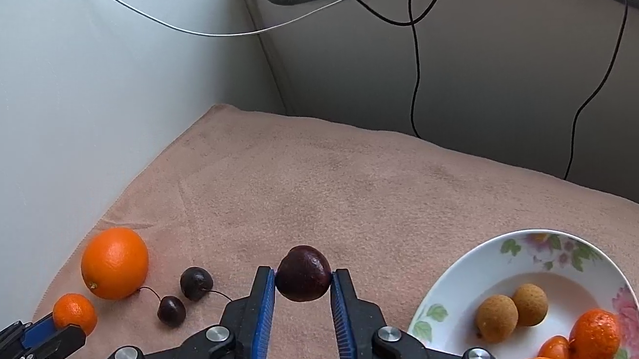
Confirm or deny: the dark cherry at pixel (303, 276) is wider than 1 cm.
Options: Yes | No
Yes
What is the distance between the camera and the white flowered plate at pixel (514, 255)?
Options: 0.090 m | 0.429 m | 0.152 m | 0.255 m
0.152 m
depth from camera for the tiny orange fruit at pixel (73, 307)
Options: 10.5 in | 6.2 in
6.2 in
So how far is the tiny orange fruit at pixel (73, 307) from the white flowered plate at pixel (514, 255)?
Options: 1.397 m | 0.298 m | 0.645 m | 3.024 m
0.298 m
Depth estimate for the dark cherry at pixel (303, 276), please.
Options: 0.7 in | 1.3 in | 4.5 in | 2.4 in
4.5 in
